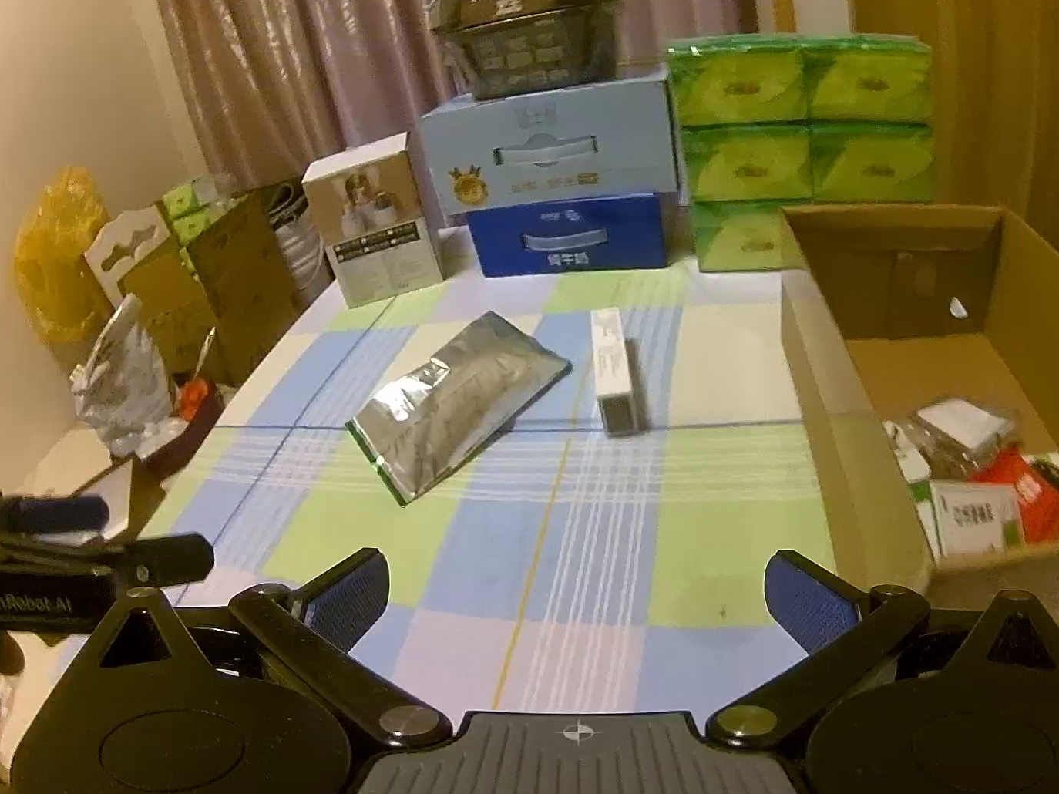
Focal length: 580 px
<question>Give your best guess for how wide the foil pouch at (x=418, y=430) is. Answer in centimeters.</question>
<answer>About 7.8 centimeters.</answer>
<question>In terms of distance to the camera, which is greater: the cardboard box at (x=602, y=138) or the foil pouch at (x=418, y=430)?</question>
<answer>The cardboard box.</answer>
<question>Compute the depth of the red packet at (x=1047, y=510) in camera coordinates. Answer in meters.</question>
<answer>About 0.239 meters.</answer>
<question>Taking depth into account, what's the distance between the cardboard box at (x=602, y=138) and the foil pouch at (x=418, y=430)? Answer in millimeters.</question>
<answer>About 341 millimeters.</answer>
